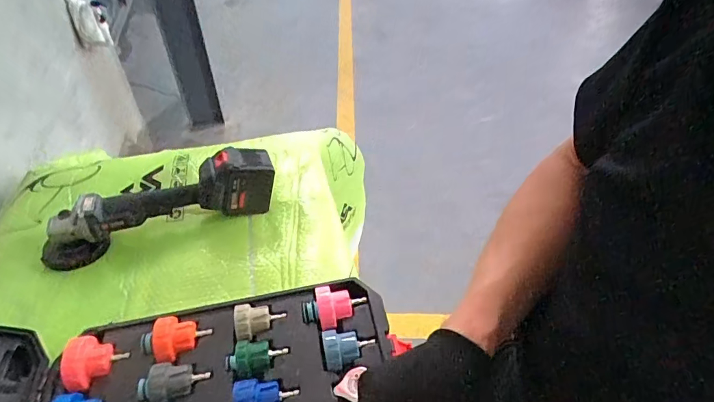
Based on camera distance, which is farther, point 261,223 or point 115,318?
point 261,223

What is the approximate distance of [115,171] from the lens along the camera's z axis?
0.928m

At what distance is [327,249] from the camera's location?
0.777m

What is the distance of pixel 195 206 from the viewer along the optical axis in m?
0.802

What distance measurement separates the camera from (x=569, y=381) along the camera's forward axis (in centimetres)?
38.3

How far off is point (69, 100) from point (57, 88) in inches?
2.64

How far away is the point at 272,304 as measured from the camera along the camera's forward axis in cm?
61.7

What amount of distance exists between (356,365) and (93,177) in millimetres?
664

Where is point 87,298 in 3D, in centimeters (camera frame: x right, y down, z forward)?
(-43.8, 15.9, 70.3)

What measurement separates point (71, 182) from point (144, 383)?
536 millimetres

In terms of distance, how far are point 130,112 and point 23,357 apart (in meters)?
1.778

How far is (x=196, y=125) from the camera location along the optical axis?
244.5 centimetres

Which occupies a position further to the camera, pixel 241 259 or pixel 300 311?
pixel 241 259

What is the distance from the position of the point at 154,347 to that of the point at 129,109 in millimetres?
1861

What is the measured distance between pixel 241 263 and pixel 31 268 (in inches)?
14.55

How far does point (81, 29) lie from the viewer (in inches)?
62.06

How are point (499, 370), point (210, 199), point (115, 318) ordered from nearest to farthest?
1. point (499, 370)
2. point (115, 318)
3. point (210, 199)

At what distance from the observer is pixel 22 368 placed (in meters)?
0.556

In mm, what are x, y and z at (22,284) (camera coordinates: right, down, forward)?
(-570, 143, 736)

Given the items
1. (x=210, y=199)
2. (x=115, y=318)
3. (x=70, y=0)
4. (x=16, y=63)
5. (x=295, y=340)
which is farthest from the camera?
(x=70, y=0)

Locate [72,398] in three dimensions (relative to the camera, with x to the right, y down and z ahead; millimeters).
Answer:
(-344, 238, 522)

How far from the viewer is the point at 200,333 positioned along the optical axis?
59.0cm

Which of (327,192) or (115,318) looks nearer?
(115,318)
